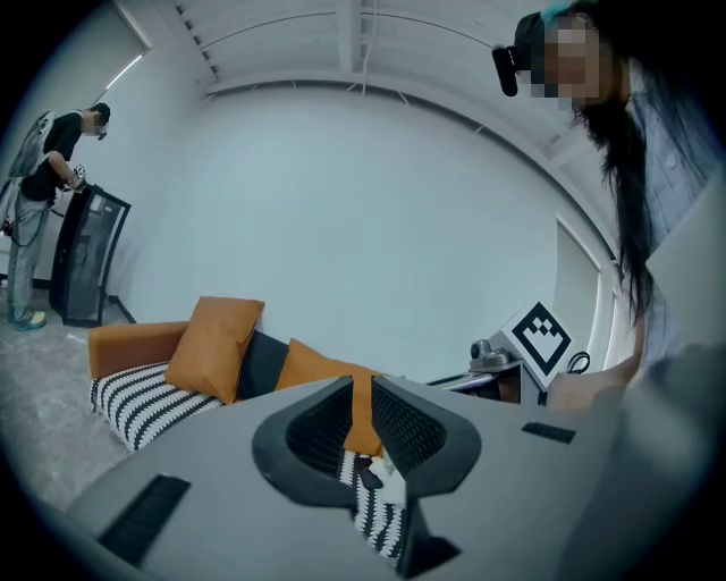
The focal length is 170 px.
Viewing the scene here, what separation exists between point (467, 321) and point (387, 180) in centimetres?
95.0

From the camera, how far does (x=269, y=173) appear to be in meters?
0.906

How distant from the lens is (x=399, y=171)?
0.926m

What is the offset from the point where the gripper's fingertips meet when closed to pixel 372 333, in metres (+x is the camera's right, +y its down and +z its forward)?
(0.032, 0.157, 0.748)

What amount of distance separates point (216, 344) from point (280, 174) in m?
1.036

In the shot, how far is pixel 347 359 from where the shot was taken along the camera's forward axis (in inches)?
33.25

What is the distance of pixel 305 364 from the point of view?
0.644 m

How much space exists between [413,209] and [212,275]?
4.162ft

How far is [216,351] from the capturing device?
0.542 meters

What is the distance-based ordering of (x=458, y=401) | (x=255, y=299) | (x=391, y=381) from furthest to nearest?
(x=255, y=299) → (x=391, y=381) → (x=458, y=401)

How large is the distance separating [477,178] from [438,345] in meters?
1.157

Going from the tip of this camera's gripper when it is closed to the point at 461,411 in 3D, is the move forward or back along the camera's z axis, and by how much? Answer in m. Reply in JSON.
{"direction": "back", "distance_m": 0.050}

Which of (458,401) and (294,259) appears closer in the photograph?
(458,401)

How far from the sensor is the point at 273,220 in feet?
2.899

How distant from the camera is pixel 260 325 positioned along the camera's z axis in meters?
0.838

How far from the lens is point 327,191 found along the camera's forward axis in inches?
35.62

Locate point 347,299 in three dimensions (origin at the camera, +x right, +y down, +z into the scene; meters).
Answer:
(-0.087, 0.036, 0.865)

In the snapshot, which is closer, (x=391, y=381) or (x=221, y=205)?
(x=391, y=381)

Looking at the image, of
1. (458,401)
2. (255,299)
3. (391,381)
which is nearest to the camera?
(458,401)

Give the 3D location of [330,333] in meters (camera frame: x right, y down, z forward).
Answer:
(-0.174, 0.210, 0.850)

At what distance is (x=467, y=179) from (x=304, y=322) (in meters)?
1.374

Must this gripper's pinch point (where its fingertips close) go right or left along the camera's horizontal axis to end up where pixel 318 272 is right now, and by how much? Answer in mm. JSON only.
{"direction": "left", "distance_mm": 251}

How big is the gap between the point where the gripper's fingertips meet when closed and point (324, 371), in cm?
61.5

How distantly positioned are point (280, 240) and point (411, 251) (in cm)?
72.1

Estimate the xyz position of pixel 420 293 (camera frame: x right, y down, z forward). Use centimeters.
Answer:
(29.3, 0.7, 88.1)

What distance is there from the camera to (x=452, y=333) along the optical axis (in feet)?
2.867
